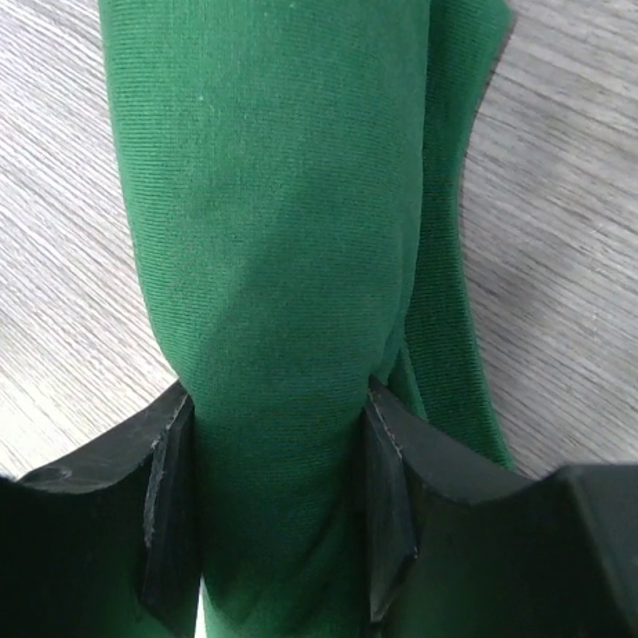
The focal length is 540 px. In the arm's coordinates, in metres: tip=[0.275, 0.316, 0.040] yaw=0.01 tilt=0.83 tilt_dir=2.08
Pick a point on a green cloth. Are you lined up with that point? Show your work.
Green cloth: at (290, 119)
Going straight down, the gripper lands at: (323, 361)
Error right in the picture ≈ 0.023 m (measured in the arm's xy plane; from this camera angle, the point appears left of the landing spot)
Error up in the picture ≈ 0.061 m
Picture right, in the arm's axes = (cos(yaw), sin(yaw)) = (cos(0.01), sin(0.01)) = (1.000, 0.010)
Picture up, in the arm's axes = (-sin(yaw), cos(yaw)) = (-0.010, 1.000)
Move = error right × picture right + error up × picture up = 0.023 × (1.000, 0.010) + 0.061 × (-0.010, 1.000) = (0.022, 0.061) m
Target = tip + move = (0.275, 0.316) + (0.022, 0.061) = (0.297, 0.377) m
Length of the move = √(0.022² + 0.061²) = 0.065 m
Lined up (within 0.02 m)? 0.065 ≥ 0.02, so no
